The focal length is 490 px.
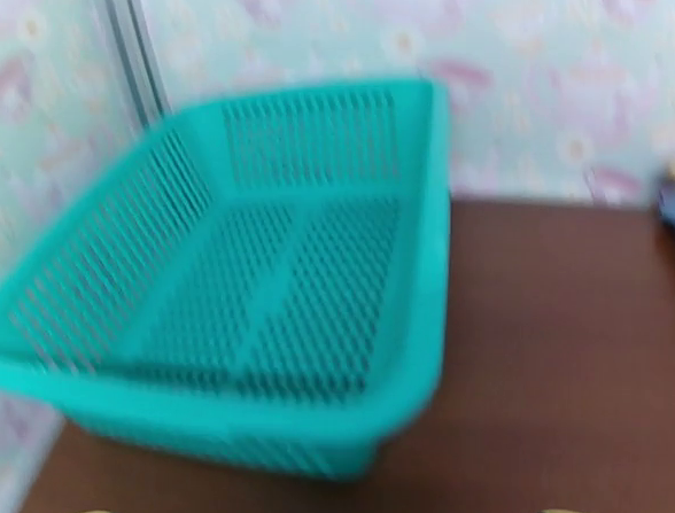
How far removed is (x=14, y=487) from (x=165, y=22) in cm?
45.0

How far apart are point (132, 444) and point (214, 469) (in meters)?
0.062

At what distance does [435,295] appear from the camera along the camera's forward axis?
0.175 m

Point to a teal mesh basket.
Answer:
(241, 406)

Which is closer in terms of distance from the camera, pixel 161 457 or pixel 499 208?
pixel 161 457

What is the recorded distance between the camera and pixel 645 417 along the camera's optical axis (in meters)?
0.223

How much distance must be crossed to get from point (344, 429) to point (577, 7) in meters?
0.388

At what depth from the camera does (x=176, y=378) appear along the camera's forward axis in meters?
0.305

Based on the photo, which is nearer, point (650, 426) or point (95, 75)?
point (650, 426)

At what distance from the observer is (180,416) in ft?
0.520

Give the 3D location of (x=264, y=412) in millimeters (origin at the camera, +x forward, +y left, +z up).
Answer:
(153, 24, -51)

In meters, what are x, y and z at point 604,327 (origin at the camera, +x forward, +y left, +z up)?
(0.283, -0.178, -0.044)

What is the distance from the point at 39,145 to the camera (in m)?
0.345

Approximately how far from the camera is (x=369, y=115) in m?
0.419

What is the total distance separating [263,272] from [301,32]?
221 mm

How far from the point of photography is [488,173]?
0.447 meters

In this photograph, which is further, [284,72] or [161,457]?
[284,72]

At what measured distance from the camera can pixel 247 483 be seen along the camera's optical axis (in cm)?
23.7
